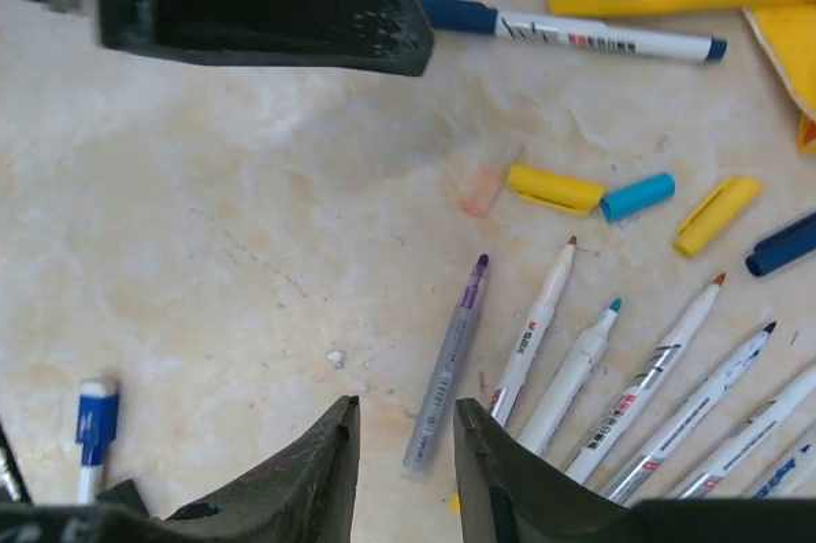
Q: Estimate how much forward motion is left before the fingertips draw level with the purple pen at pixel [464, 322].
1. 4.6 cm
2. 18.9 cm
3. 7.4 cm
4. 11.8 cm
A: 3.
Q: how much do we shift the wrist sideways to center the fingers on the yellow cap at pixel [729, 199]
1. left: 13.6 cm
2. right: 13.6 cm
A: 2.
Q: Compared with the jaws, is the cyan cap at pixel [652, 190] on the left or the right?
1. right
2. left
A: 1.
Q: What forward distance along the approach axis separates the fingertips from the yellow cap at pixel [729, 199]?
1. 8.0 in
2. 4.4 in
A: 2.
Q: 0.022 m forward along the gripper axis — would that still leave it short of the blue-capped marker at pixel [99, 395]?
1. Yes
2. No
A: 1.
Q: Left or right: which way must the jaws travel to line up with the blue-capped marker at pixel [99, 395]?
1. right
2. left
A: 2.
